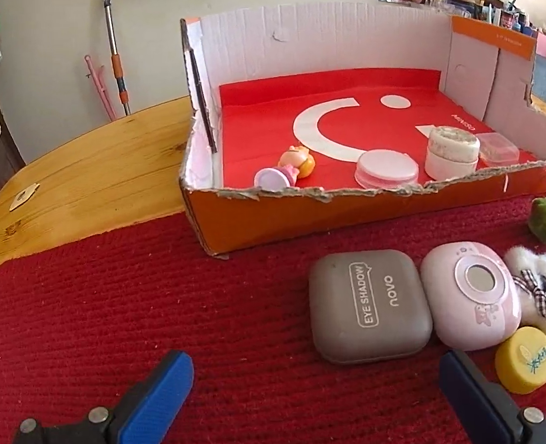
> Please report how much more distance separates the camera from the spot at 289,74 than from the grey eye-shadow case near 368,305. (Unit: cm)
18.0 cm
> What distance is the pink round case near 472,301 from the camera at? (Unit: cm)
9.3 cm
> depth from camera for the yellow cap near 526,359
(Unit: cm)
7.9 cm
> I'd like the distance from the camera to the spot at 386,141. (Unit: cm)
21.9 cm
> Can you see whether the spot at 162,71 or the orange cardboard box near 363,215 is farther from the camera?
the spot at 162,71
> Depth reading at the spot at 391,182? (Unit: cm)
15.9 cm
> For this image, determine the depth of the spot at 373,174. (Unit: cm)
16.3 cm
